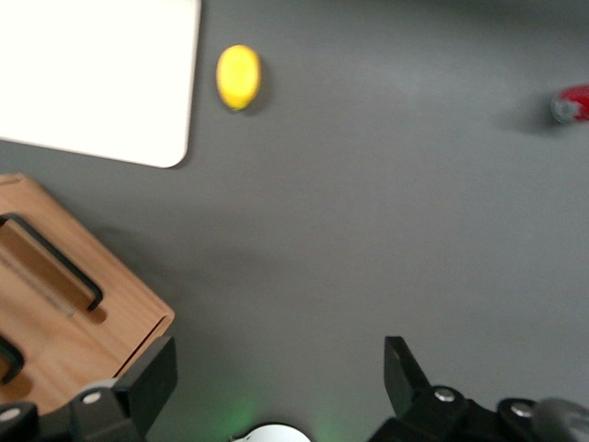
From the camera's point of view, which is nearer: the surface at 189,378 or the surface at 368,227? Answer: The surface at 368,227.
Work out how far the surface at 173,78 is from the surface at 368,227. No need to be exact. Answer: 15 inches.
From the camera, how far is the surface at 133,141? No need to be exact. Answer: 22 inches.
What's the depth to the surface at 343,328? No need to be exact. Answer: 25 inches.
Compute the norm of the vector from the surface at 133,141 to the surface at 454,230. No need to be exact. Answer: 21 inches.
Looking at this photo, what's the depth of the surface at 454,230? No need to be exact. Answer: 23 inches.
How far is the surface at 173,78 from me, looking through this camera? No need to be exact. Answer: 21 inches.
